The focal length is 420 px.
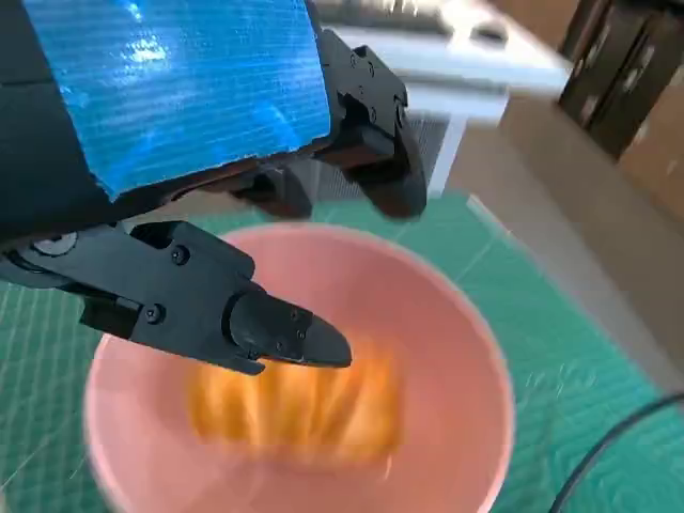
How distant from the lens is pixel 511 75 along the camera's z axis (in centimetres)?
86.1

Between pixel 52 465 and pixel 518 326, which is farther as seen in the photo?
pixel 518 326

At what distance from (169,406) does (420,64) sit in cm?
83.2

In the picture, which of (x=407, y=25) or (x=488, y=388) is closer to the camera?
(x=488, y=388)

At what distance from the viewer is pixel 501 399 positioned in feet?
0.677

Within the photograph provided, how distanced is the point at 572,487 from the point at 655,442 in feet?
0.317

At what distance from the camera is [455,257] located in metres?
0.433

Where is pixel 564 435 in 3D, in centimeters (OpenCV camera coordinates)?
(16.0, 12.6, 29.6)

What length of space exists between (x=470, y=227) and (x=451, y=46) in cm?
56.4

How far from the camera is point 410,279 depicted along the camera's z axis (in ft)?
0.904

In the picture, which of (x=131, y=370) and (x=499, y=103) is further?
(x=499, y=103)

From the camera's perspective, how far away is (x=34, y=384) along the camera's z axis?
266 mm

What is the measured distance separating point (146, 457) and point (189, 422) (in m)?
0.035

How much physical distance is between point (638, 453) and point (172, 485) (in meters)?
0.308

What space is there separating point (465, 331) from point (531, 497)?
11.6 cm

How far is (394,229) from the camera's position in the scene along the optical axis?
0.454 metres

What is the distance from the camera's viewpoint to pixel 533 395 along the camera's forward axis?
0.318 meters

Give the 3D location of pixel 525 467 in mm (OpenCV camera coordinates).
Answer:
(122, 138, 275)

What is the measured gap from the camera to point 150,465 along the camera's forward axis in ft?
0.567

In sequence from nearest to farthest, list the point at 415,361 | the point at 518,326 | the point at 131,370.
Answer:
the point at 131,370, the point at 415,361, the point at 518,326

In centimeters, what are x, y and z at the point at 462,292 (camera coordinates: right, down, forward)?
(11.4, 3.1, 39.4)

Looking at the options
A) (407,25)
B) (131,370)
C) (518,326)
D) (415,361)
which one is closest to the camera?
(131,370)

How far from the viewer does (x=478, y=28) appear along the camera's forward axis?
3.249 feet
